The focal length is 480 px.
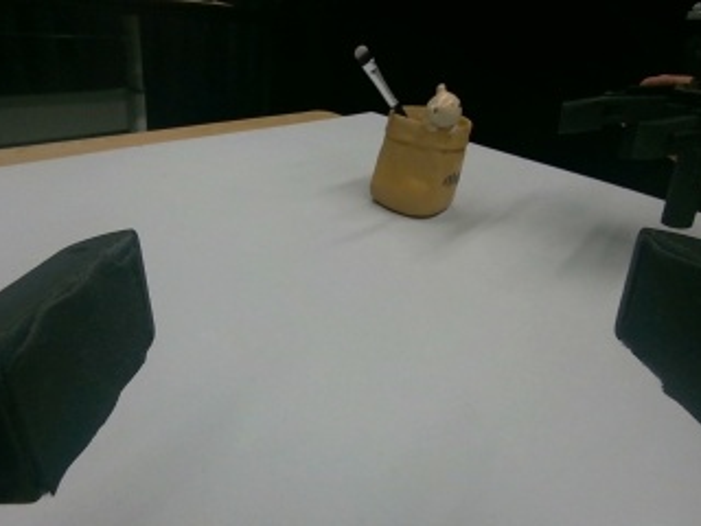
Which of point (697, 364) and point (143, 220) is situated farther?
point (143, 220)

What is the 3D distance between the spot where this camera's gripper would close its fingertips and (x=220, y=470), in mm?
115

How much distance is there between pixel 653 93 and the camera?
0.391 metres

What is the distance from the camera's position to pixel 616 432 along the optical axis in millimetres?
223

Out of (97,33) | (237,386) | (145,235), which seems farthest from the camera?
(97,33)

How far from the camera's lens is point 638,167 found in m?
0.644

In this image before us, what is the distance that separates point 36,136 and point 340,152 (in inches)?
60.02

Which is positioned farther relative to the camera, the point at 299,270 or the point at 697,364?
the point at 299,270

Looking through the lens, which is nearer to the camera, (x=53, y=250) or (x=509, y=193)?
(x=53, y=250)

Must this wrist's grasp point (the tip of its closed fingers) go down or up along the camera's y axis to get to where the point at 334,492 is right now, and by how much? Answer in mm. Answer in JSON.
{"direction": "down", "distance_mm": 83}

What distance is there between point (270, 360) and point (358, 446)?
0.204ft

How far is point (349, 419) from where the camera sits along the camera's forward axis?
8.15 inches

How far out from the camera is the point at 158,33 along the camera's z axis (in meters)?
1.766

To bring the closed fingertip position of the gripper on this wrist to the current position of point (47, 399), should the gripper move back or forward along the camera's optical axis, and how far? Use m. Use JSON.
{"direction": "back", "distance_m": 0.051}

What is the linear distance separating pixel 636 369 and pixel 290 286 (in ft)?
0.680

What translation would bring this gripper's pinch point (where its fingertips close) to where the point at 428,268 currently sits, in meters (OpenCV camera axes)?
(0.045, 0.002, 0.225)

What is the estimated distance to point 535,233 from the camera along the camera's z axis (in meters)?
0.425

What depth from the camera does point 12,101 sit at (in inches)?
59.27

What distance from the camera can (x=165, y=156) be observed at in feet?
1.486

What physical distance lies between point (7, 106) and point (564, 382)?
1.824 metres

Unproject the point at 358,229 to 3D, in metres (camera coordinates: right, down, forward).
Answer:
(0.006, -0.027, 0.376)

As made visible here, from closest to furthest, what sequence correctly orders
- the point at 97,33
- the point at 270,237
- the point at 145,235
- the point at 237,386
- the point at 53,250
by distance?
the point at 237,386, the point at 53,250, the point at 145,235, the point at 270,237, the point at 97,33

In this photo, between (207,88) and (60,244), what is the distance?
6.119 ft

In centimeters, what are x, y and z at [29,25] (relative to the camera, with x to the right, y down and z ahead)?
(-104.4, -77.4, 153.5)

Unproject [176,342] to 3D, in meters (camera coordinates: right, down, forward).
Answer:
(-0.085, 0.039, 0.233)

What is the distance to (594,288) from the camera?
35.0cm

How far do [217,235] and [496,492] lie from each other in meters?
0.237
